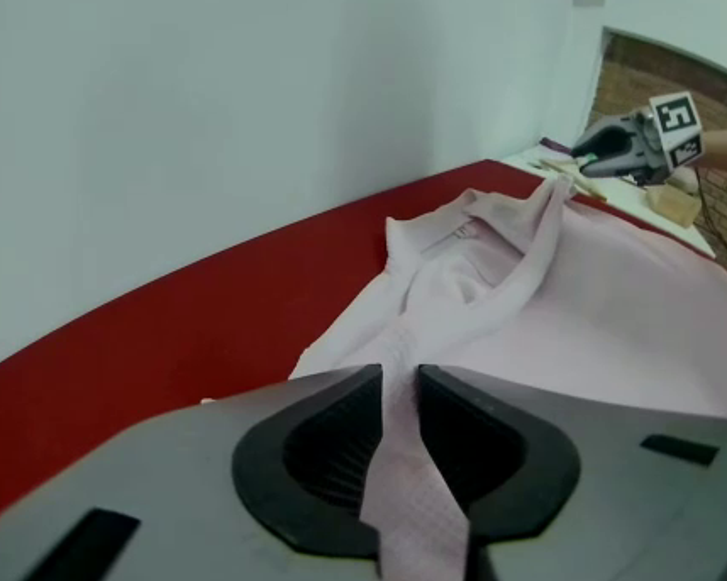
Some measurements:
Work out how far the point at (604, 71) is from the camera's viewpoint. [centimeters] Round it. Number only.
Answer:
64
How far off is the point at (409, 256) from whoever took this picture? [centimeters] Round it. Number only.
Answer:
23
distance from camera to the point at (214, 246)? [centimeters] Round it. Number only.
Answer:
24
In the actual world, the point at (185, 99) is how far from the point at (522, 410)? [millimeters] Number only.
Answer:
278
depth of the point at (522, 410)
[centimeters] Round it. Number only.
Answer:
7
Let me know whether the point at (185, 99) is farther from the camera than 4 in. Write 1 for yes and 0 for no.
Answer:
1
